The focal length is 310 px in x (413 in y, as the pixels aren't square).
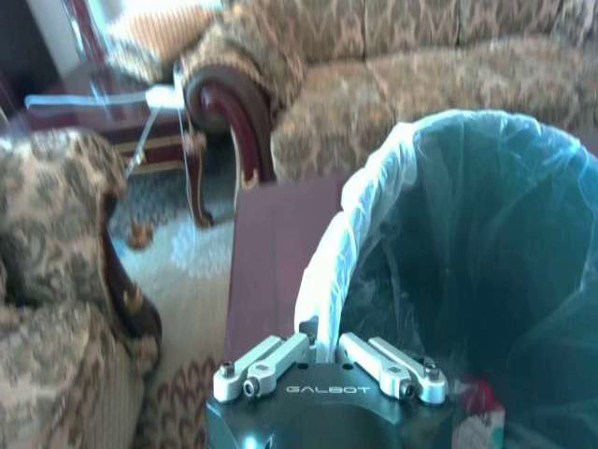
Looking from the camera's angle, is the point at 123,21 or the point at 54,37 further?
the point at 54,37

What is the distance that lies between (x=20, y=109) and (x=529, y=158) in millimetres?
2228

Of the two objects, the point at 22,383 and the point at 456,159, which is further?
the point at 22,383

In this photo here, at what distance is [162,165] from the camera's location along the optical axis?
1.40 metres

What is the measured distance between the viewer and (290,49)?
1.43 meters

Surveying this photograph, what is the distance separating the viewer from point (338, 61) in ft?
5.46

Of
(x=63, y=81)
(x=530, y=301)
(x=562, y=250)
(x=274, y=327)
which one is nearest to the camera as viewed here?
(x=562, y=250)

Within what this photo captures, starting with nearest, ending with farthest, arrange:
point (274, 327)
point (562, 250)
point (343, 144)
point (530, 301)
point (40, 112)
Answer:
point (562, 250) < point (530, 301) < point (274, 327) < point (343, 144) < point (40, 112)

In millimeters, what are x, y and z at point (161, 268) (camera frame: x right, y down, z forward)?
(-709, 159, 1496)

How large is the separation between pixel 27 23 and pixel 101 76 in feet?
1.76

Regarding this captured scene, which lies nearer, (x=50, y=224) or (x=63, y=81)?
(x=50, y=224)

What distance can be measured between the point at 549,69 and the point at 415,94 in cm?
63.3

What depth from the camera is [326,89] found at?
1.42 meters

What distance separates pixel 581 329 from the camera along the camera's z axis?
255 mm

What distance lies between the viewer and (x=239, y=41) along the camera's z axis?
4.099 feet

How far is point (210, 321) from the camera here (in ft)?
4.21

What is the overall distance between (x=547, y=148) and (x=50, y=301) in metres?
1.02

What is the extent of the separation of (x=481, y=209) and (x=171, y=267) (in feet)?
4.83

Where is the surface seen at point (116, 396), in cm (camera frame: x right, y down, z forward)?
(-54.5, 36.9, 86.9)

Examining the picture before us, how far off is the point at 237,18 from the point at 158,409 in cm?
116.0

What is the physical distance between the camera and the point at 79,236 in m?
0.77

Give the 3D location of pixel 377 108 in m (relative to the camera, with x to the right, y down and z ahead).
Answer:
(0.308, -0.373, 1.295)

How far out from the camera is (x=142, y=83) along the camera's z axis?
1.53m
